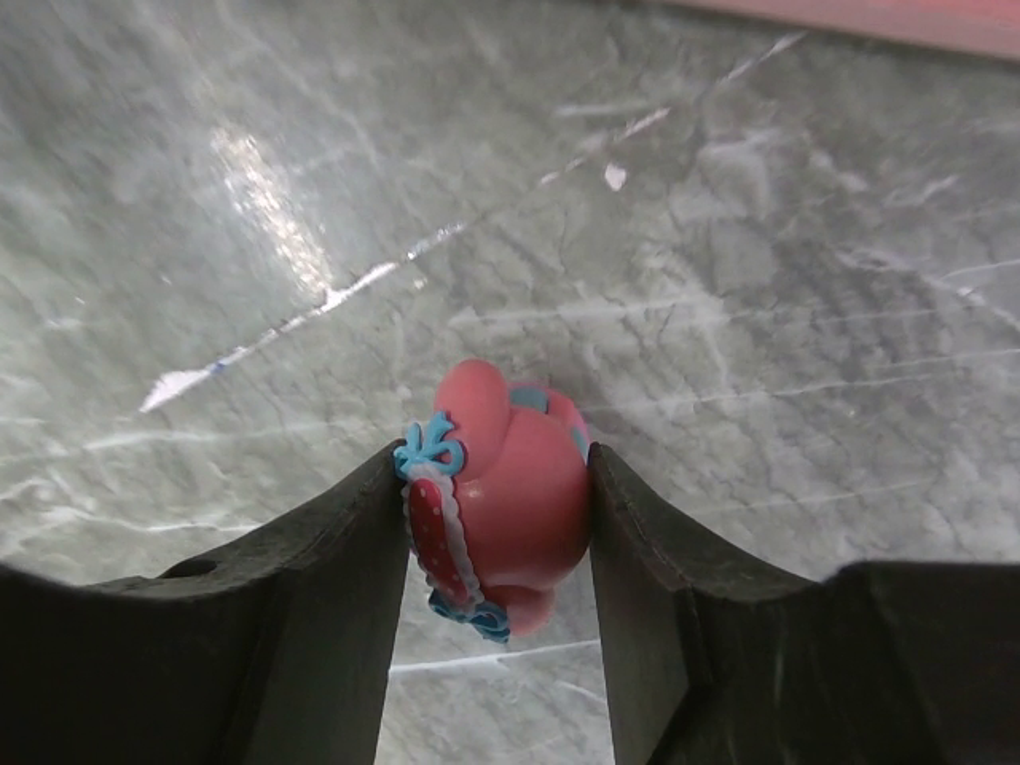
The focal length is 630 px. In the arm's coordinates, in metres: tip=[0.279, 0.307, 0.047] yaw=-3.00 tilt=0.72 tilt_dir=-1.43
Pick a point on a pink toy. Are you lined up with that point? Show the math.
Pink toy: at (494, 470)
Spot straight below the gripper: (499, 456)
Gap right in the picture ≈ 0.001 m
Gap up in the picture ≈ 0.005 m (as if seen from straight overhead; perspective puts the point's pixel below the landing spot)
Picture right, in the arm's axes = (cos(yaw), sin(yaw)) = (cos(-3.00), sin(-3.00)) = (-0.990, -0.141)
Picture up, in the arm's axes = (-sin(yaw), cos(yaw)) = (0.141, -0.990)
Move = gap right * picture right + gap up * picture up = 0.001 * (-0.990, -0.141) + 0.005 * (0.141, -0.990) = (0.000, -0.005) m
Target = tip + move = (0.279, 0.307) + (0.000, -0.005) = (0.279, 0.302) m
Distance to move = sqrt(0.000^2 + (-0.005)^2) = 0.005 m
Lined up (within 0.02 m)? 0.005 < 0.02, so yes
